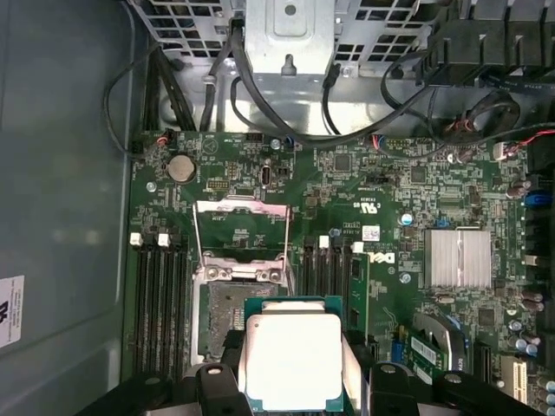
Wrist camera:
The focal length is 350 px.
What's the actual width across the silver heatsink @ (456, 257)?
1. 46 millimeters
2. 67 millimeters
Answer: 1
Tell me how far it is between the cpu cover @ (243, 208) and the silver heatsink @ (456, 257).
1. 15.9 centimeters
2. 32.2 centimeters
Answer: 1
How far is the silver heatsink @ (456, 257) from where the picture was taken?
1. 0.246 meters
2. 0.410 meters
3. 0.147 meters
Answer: 1
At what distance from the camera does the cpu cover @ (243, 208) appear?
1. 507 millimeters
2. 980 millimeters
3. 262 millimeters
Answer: 3
